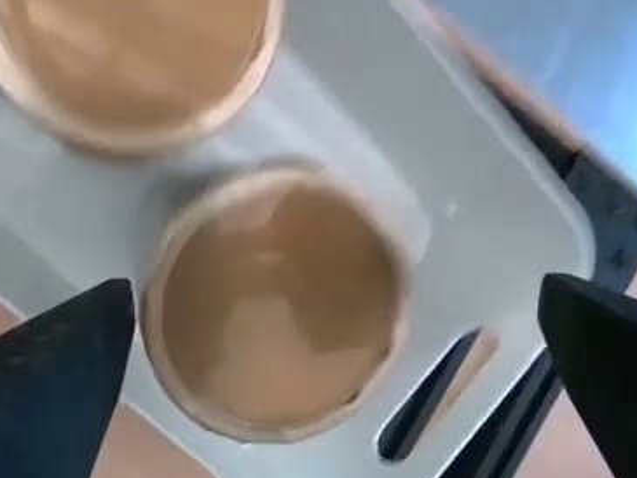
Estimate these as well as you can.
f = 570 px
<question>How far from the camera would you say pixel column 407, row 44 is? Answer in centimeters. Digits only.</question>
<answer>23.0</answer>
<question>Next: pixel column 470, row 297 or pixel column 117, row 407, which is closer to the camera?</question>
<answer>pixel column 117, row 407</answer>
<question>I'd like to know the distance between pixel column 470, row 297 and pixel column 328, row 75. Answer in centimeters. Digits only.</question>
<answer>11.6</answer>
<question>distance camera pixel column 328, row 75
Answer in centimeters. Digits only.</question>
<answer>22.4</answer>
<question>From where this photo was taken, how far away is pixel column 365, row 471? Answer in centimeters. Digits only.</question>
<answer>25.5</answer>
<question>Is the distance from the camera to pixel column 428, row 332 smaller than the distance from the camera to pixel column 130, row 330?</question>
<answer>Nope</answer>
